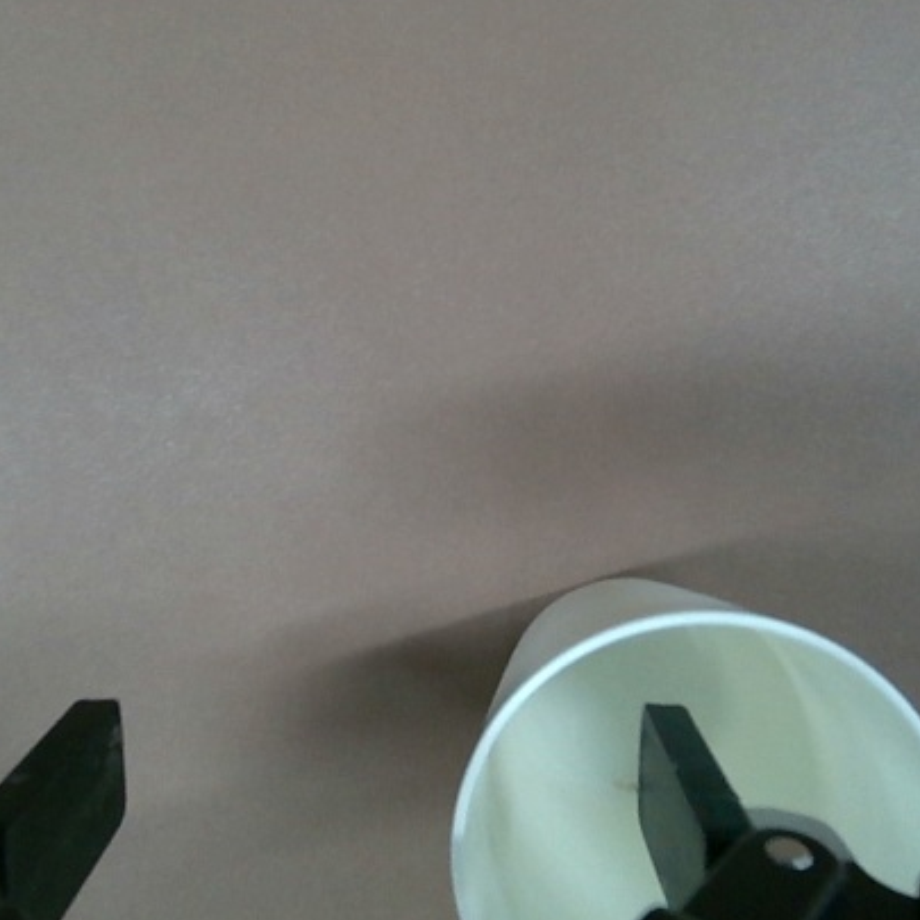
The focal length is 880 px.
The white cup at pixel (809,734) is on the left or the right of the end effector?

right

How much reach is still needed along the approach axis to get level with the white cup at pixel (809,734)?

0.023 metres

